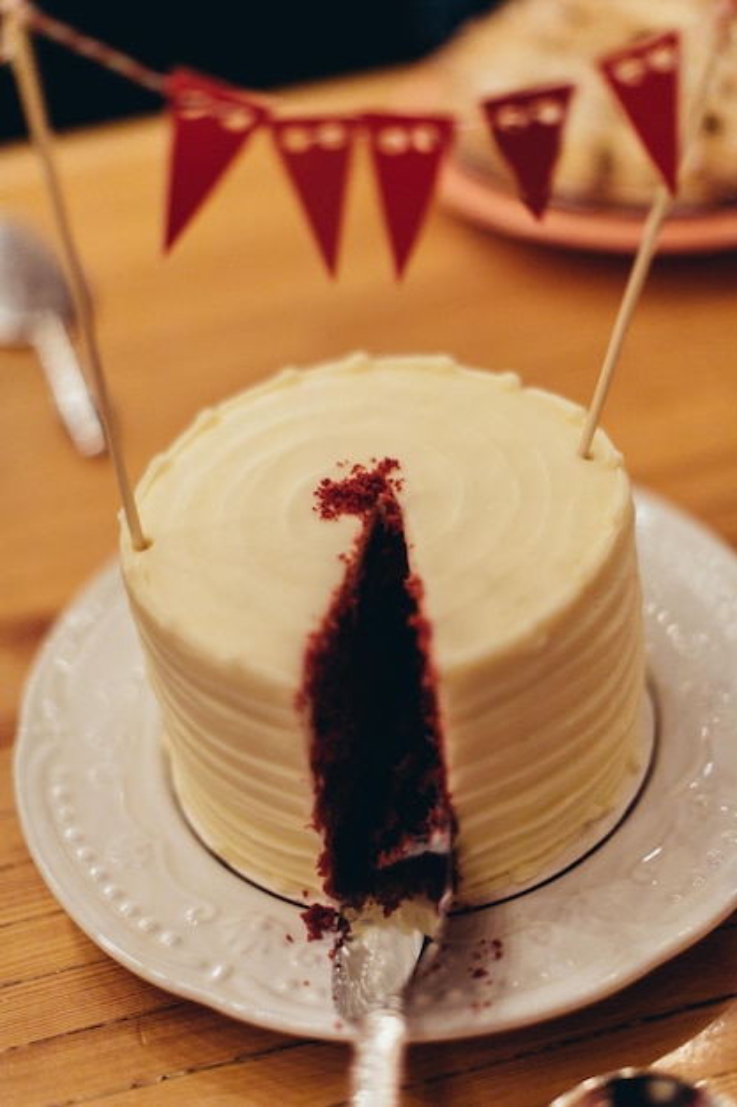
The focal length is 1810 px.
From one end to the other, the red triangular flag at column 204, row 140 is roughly 2.0 inches.
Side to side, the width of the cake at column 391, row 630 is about 5.7 inches.
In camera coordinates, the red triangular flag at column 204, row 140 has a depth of 21.1 inches.
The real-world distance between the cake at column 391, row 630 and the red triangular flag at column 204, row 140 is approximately 6.1 inches.
